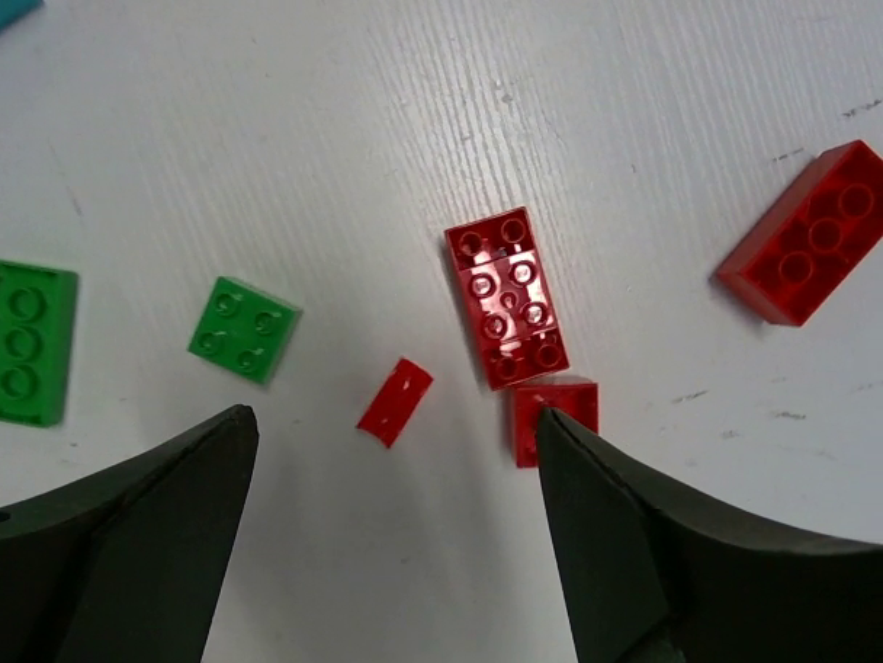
Q1. Starting at the red lego at (822, 226) and applying the offset to the green lego at (26, 301) twice, on which side of the green lego at (26, 301) do you land, right or left?
A1. Left.

Q2. Were the green lego at (26, 301) moved across to the gripper's other side, would it appear left of the gripper in the image?
A2. No.

Q3. Pulling the red lego at (822, 226) to centre it in the picture: is the leading edge its left or right side?
A3. Left.

